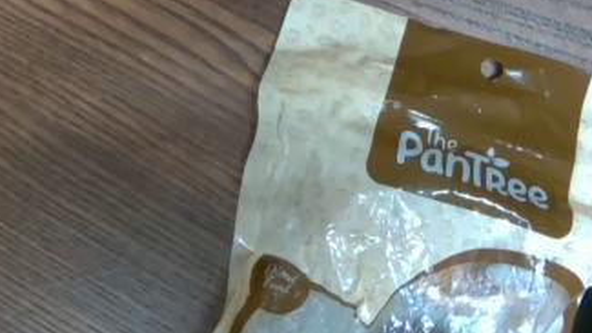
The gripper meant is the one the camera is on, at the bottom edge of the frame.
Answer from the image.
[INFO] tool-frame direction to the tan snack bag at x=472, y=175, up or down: down
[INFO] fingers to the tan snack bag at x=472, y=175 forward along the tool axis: 10 cm
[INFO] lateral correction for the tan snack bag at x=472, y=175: right
